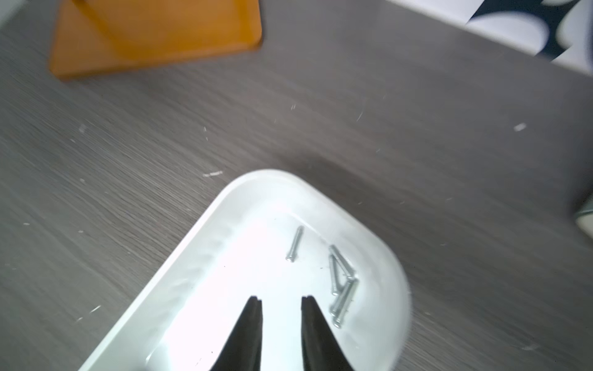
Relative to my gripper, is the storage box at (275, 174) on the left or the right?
left
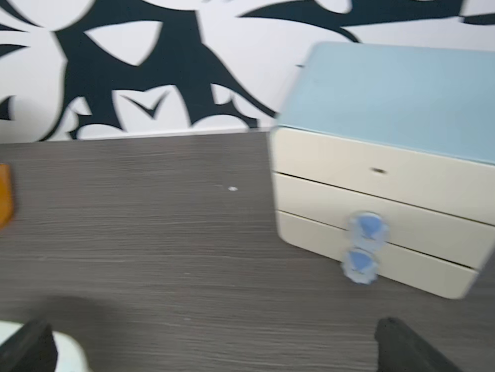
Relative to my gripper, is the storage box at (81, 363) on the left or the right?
left
